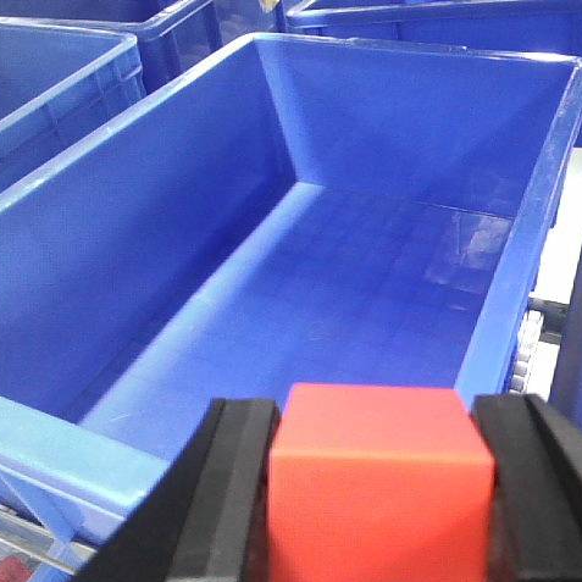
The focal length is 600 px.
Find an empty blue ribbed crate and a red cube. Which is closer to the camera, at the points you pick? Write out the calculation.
Empty blue ribbed crate: at (347, 281), depth ≈ 57.6 cm
Red cube: at (380, 482), depth ≈ 9.1 cm
Comparison: 9.1 < 57.6
Closer to the camera: red cube
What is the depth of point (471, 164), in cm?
61.1
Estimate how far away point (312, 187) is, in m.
0.70
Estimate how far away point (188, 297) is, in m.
0.57
